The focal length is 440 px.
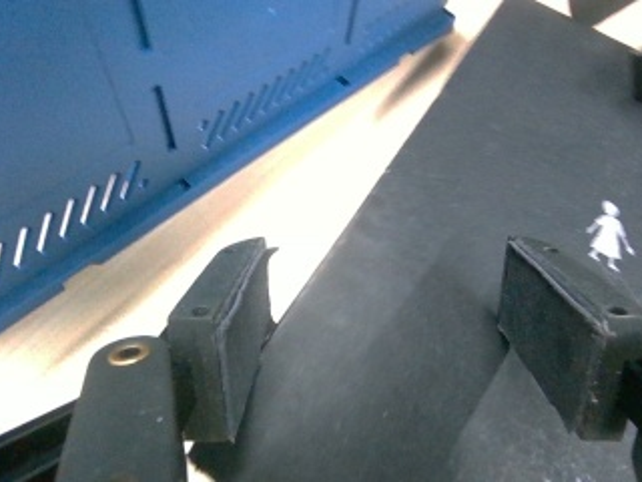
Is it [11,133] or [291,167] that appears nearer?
[11,133]

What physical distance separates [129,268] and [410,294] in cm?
9.1

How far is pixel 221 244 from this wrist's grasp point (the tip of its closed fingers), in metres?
0.060

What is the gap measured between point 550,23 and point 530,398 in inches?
6.48

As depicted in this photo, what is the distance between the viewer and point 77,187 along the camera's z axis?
0.117 meters

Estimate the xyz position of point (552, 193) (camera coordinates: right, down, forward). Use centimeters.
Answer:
(6.6, -1.4, 12.1)

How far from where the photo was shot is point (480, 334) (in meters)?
0.092

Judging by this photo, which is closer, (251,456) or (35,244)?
(251,456)

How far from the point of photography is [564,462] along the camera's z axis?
80mm

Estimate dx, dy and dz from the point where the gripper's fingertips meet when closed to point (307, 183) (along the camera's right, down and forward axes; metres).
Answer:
(-0.020, -0.029, 0.051)

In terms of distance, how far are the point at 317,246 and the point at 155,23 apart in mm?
81

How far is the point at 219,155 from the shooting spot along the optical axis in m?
0.156

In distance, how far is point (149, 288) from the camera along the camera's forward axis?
137 mm

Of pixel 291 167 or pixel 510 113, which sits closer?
pixel 510 113

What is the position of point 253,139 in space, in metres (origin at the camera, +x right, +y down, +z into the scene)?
(-0.025, -0.037, 0.162)

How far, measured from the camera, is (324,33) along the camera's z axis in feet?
0.508

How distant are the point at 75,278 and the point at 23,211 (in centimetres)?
3.2

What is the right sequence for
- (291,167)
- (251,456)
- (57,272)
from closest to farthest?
(251,456) < (57,272) < (291,167)

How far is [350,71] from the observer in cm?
18.7

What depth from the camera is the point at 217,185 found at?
0.158 m

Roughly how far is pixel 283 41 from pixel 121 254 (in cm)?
8.6

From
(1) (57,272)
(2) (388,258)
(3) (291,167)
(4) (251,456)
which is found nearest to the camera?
(4) (251,456)

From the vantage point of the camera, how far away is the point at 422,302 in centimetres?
9.5

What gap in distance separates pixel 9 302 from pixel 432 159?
0.407 ft

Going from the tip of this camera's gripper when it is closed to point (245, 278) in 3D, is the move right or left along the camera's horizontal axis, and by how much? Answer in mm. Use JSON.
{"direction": "left", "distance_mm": 29}

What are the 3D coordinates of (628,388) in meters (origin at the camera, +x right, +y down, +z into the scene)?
(0.045, 0.022, 0.061)

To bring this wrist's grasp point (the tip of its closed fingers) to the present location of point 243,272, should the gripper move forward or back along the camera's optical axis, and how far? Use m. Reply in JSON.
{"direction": "back", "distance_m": 0.033}
